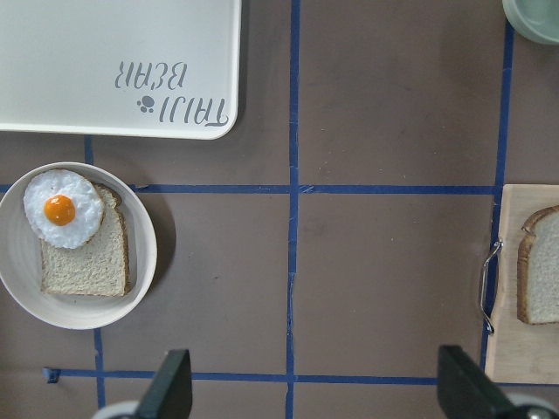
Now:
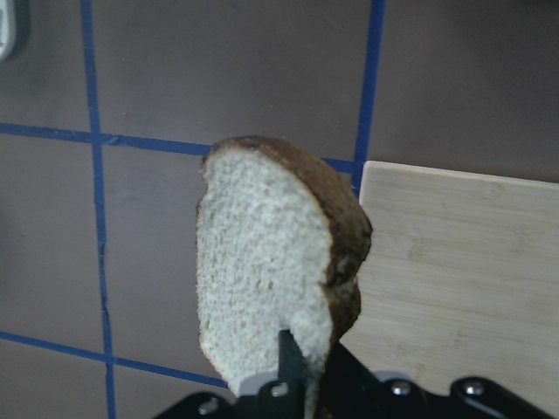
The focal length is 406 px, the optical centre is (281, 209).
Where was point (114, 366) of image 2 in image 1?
[295, 384]
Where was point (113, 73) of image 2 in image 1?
[312, 140]
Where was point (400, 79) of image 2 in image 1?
[523, 129]
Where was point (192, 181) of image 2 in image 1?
[373, 214]
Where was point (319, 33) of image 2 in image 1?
[467, 103]
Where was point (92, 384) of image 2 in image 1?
[273, 406]
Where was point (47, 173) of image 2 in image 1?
[248, 221]
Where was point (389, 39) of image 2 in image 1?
[513, 105]
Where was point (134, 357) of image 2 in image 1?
[317, 372]
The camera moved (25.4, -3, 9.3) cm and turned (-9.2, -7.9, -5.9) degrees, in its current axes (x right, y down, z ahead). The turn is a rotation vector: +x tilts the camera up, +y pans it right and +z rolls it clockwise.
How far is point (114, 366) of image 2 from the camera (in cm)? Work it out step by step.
Match in image 1: (295, 384)
Lens distortion: small
Without the rotation = (295, 384) rotated by (9.2, 7.9, 5.9) degrees = (335, 316)
Parallax in x = 335 - 114 = 221 px
Pixels from centre = 335 - 281 = 54 px
Depth = (focal length * move right - pixels from centre * move ahead) / parallax = (406 * 25.4 - 54 * 9.3) / 221 = (10312.4 - 502.2) / 221 = 9810.2 / 221 = 44.4 cm
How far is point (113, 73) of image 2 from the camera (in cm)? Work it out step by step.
Match in image 1: (312, 140)
Lens distortion: small
Without the rotation = (312, 140) rotated by (9.2, 7.9, 5.9) degrees = (383, 75)
Parallax in x = 383 - 113 = 270 px
Pixels from centre = 383 - 281 = 102 px
Depth = (focal length * move right - pixels from centre * move ahead) / parallax = (406 * 25.4 - 102 * 9.3) / 270 = (10312.4 - 948.6) / 270 = 9363.8 / 270 = 34.7 cm
